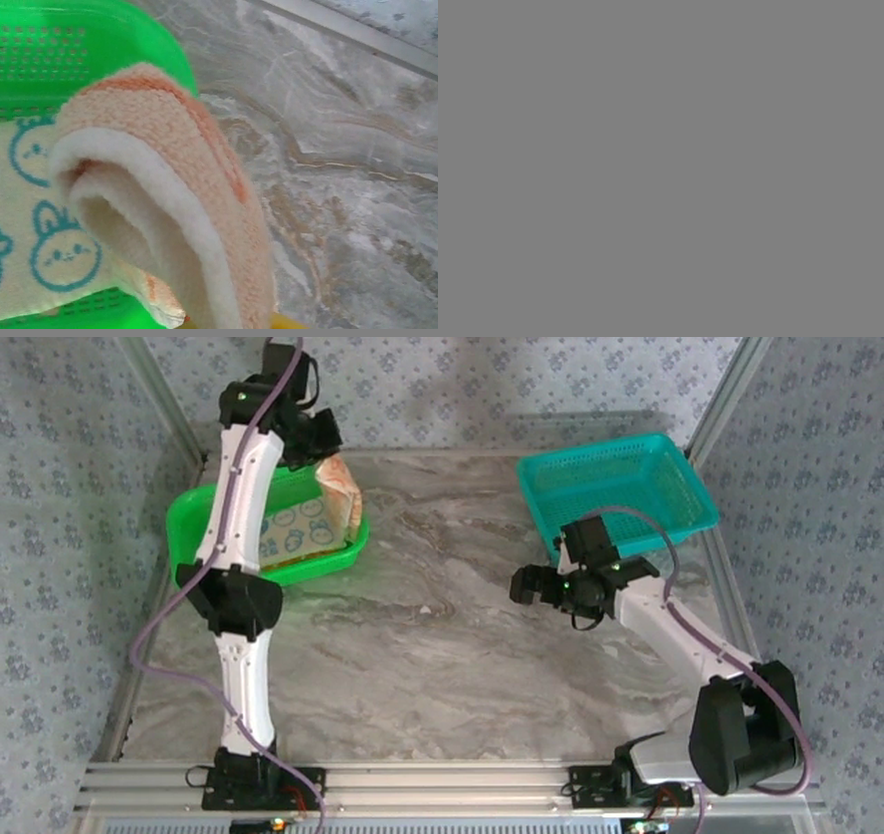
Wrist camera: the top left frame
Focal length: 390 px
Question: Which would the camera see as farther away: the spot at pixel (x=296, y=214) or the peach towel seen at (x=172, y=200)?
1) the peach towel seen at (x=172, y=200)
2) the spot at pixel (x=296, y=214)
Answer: 2)

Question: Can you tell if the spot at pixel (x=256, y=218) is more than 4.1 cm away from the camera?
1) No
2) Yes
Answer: 2)

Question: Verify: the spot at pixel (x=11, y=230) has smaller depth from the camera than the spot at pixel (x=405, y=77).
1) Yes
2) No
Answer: 1)

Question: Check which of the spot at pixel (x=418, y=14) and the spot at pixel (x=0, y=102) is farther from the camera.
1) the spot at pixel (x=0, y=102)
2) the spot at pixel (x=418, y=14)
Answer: 2)

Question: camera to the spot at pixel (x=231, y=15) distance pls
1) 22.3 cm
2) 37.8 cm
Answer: 2)

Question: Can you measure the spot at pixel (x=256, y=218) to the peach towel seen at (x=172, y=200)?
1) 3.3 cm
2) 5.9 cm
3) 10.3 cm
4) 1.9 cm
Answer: 4)

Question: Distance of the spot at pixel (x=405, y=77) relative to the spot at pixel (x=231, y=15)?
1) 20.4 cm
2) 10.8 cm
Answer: 1)

